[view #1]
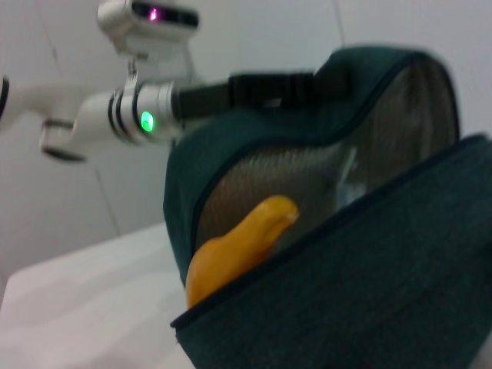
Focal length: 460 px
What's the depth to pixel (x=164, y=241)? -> ~68.9 cm
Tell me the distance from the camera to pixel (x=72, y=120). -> ~47.4 cm
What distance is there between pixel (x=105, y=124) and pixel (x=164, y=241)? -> ~28.3 cm
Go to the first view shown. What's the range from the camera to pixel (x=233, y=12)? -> ~98.8 cm
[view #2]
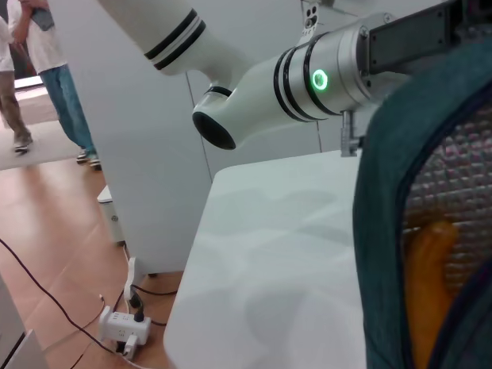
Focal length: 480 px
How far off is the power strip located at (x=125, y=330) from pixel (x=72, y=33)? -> ~93.5 cm
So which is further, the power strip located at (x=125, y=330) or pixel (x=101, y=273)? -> pixel (x=101, y=273)
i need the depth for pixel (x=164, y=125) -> ~145.1 cm
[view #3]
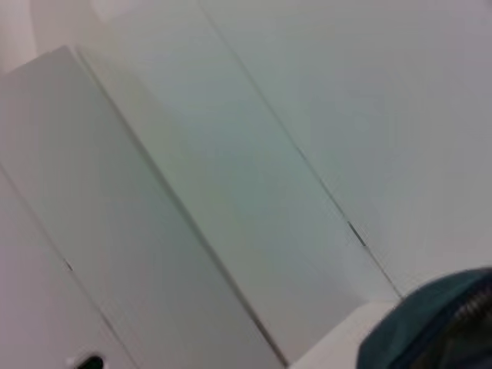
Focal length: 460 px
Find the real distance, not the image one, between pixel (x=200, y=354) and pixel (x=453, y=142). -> ~104.6 cm
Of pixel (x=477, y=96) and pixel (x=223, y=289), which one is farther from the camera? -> pixel (x=223, y=289)
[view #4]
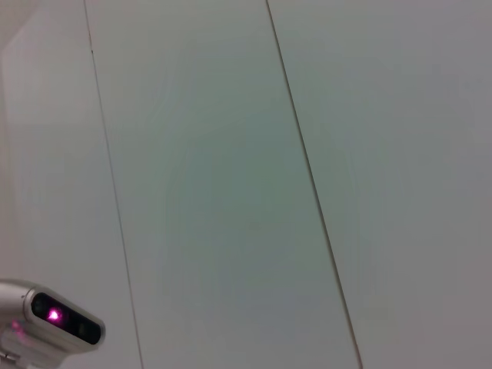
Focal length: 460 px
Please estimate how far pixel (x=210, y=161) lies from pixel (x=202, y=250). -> ~12.1 cm
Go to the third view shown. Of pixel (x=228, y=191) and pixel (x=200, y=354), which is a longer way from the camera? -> pixel (x=200, y=354)
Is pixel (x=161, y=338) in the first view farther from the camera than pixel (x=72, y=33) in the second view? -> no
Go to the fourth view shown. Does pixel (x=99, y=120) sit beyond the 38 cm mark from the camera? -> yes
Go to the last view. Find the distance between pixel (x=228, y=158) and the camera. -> ~60.6 cm
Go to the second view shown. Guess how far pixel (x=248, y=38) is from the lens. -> ~124.8 cm
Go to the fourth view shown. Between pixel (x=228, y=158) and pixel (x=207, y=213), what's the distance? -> ~8.2 cm
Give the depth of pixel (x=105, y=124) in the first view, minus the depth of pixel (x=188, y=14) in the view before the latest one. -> -31.3 cm
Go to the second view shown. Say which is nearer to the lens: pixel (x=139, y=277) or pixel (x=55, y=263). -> pixel (x=139, y=277)
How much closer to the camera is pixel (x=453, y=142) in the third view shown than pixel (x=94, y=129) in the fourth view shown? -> 31.9 cm
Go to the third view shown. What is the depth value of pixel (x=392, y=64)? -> ~50.0 cm
